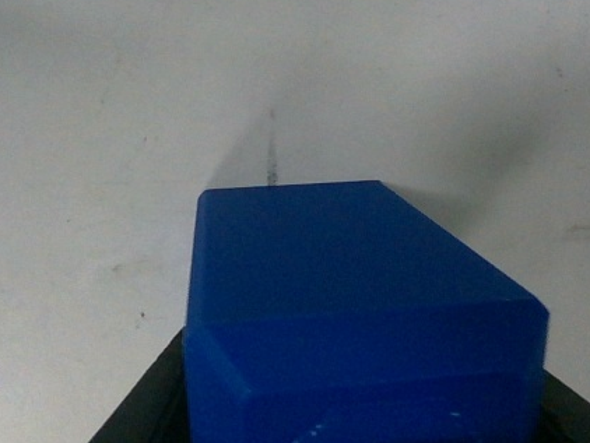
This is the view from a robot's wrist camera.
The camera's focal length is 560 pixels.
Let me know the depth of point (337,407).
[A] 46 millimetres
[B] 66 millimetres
B
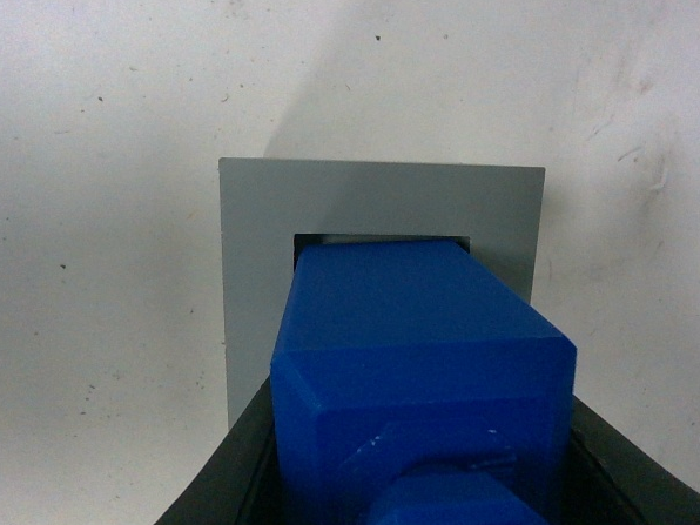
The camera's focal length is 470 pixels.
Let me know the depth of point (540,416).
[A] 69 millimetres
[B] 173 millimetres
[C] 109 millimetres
A
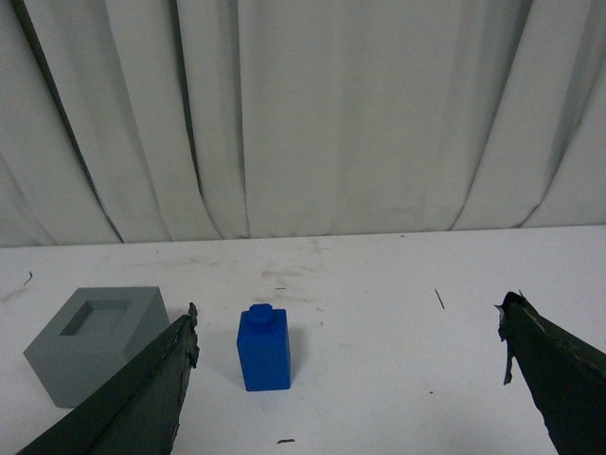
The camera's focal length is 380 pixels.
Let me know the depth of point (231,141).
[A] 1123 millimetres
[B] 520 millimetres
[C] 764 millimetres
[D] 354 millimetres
B
